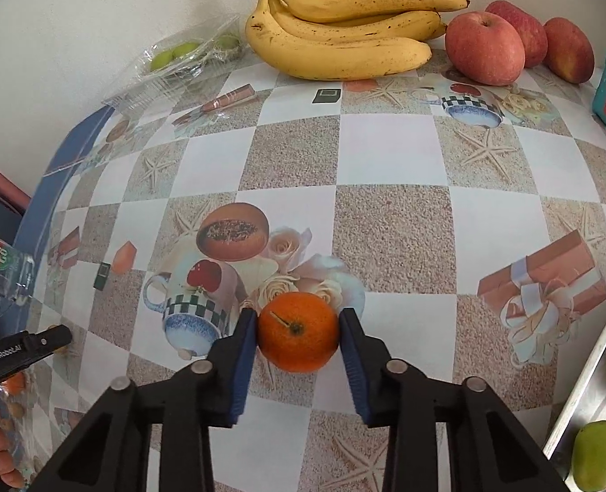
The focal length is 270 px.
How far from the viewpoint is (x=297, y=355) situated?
0.106 m

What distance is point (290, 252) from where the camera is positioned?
152 millimetres

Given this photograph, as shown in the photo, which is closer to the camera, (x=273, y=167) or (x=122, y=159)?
(x=273, y=167)

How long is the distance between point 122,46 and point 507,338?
0.578m

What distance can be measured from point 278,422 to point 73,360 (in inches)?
7.99

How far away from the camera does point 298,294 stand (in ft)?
0.391

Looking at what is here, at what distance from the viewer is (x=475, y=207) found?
0.131 meters

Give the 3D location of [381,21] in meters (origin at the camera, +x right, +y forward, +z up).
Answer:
(0.074, 0.181, 0.208)

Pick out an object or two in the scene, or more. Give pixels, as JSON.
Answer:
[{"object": "steel tray", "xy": [598, 385]}]

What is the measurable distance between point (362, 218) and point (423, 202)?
3.6 cm

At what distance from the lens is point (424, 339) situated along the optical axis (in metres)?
0.115

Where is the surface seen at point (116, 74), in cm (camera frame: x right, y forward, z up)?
(-33.5, 33.4, 31.2)

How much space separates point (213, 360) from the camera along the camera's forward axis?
0.269ft

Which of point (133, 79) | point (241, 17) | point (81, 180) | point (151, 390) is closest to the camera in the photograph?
point (151, 390)

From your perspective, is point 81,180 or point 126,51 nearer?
point 81,180

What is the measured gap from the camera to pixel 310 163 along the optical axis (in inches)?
6.71

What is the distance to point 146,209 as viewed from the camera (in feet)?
0.662

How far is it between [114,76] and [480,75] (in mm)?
549
